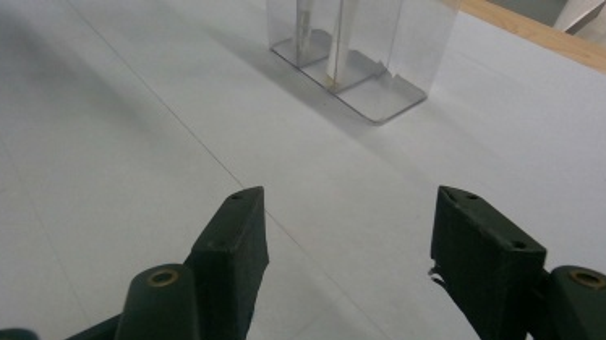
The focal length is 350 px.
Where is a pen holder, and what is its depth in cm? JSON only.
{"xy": [365, 44], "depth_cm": 20.3}
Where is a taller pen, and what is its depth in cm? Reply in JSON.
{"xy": [339, 51], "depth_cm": 22.2}
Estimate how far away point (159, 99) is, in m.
0.243
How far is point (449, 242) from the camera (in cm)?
8.9
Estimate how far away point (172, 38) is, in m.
0.296
